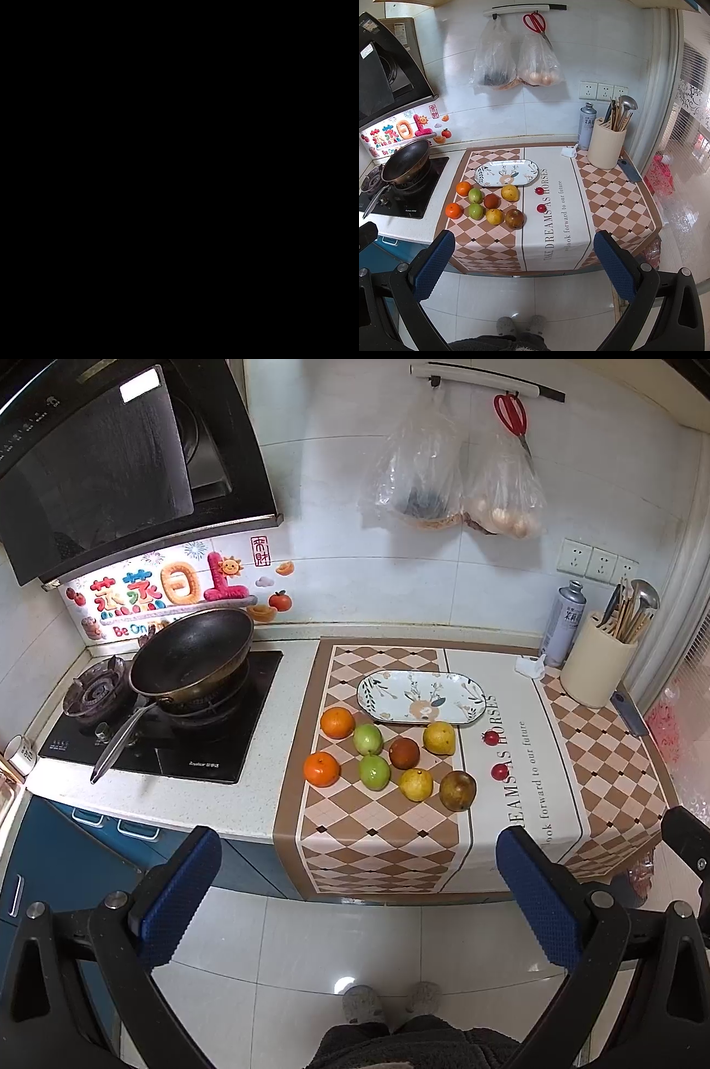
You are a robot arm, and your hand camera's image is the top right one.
Q: how far the pan located at (406, 162) from the utensil holder located at (605, 147)
Report lengths in inches.
A: around 39.3 inches
Q: Out of the checked cloth located at (484, 243) and the pan located at (406, 162), which one is the farther away?
A: the pan
Q: The plate located at (507, 173) is how far from the camera in inches?
A: around 28.5 inches
